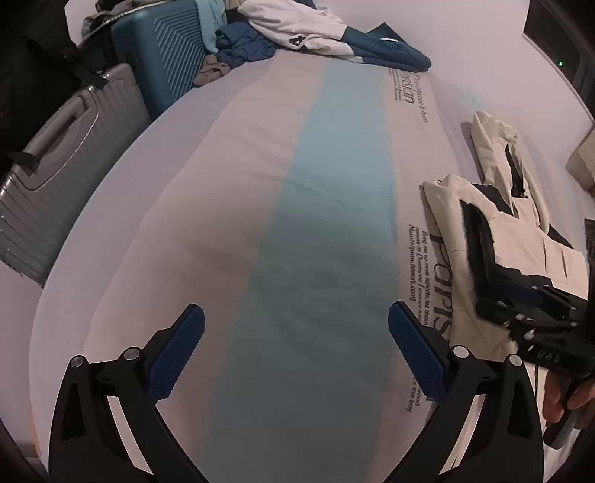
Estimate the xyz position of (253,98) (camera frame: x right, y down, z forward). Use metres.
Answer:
(-0.080, -0.279, 0.371)

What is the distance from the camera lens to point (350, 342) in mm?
185

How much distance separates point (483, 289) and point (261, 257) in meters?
0.235

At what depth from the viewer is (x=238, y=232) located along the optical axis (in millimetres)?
232

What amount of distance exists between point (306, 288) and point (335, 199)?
114mm

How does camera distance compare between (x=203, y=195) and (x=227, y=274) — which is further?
(x=203, y=195)

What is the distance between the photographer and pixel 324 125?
0.336 m

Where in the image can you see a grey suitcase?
[63,163]

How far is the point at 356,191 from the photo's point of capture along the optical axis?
0.271m

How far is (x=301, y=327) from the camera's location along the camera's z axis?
0.621ft

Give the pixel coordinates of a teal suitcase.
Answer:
(163,56)

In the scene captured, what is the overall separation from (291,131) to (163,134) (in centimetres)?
23.1

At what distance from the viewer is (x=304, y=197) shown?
260mm

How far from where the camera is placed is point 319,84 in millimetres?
409

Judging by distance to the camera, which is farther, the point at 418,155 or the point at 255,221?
the point at 418,155

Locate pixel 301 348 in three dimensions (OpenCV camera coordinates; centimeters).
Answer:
(0.6, 8.8, 18.1)

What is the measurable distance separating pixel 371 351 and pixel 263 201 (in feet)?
0.626

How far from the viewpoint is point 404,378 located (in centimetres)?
16.8

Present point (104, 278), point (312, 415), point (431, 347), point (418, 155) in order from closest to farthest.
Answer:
point (431, 347), point (312, 415), point (104, 278), point (418, 155)
